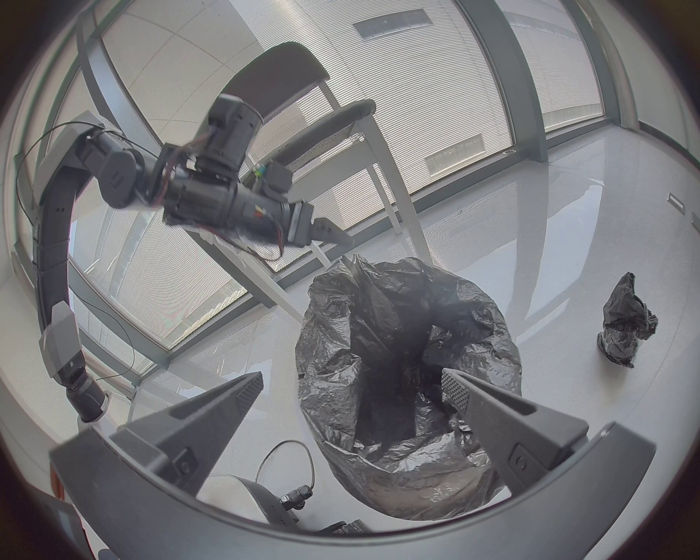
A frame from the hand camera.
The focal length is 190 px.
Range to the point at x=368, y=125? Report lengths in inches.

8.9 in

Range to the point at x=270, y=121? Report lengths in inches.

19.0 in

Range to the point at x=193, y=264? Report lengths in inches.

31.4 in

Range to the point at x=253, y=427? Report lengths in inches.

17.4 in

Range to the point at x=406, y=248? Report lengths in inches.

25.6 in

